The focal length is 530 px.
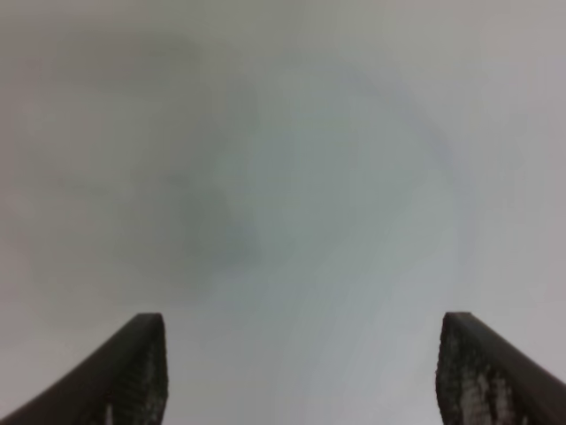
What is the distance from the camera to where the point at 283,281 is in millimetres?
259

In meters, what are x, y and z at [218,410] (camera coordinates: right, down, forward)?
(-0.030, 0.093, 0.256)

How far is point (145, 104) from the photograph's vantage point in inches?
9.99

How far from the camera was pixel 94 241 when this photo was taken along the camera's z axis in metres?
0.251

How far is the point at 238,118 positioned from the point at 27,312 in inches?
5.25

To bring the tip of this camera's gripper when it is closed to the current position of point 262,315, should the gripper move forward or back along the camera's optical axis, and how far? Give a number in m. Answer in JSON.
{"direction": "forward", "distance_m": 0.139}

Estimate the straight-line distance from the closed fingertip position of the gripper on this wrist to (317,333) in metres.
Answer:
0.144

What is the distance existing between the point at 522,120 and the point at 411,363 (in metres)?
0.134

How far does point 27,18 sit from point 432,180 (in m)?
0.207

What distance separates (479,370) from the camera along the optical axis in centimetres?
9.3

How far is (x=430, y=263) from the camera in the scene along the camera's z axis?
267mm

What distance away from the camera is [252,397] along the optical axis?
25.7cm

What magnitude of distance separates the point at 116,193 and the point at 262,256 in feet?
0.246

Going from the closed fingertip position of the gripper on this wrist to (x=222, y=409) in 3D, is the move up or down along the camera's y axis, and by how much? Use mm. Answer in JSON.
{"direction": "down", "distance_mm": 62}

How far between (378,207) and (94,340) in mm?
150

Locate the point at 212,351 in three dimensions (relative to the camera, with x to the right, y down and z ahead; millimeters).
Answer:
(-33, 65, 256)

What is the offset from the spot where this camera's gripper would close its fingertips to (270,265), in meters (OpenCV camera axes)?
(-0.010, -0.007, 0.139)

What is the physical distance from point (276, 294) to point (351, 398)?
2.48 inches

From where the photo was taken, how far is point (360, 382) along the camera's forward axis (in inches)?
10.33

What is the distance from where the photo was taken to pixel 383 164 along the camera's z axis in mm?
265

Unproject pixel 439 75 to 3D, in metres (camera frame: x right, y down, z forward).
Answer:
(0.079, -0.070, 0.268)

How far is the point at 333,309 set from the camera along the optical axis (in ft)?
0.859
